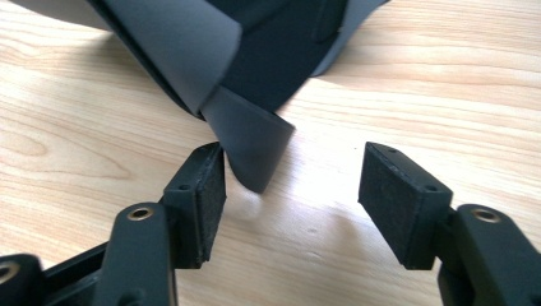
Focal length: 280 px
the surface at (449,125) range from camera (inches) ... 5.6
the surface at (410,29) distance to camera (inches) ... 7.0
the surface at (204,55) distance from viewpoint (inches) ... 2.7
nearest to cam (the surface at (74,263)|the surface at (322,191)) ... surface at (74,263)
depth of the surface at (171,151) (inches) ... 5.5
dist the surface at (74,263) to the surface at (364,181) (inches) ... 3.3
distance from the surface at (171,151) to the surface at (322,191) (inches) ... 3.0
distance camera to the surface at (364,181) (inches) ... 3.8
